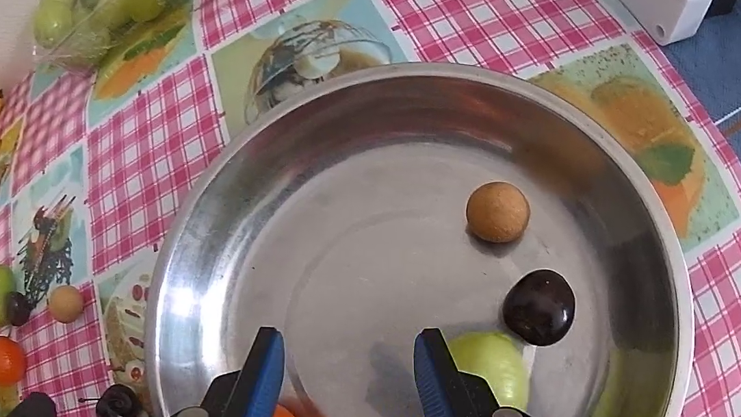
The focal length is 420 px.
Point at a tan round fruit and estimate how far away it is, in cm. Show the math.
Position in the image: (497, 211)
Edge pixels: (498, 181), (498, 244)
Size in the image = 244 - 181 = 63 px
Actual size ≈ 2.6 cm
Distance = focal length · actual size / size in the image = 420 · 2.6 / 63 = 17.3 cm
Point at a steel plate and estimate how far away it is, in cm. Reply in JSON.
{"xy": [596, 129], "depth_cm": 14.6}
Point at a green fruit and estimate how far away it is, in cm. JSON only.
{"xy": [494, 365], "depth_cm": 13.6}
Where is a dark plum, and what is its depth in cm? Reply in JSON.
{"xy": [538, 307], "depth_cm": 14.6}
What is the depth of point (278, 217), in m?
0.21
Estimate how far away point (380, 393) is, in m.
0.18
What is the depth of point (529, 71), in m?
0.20
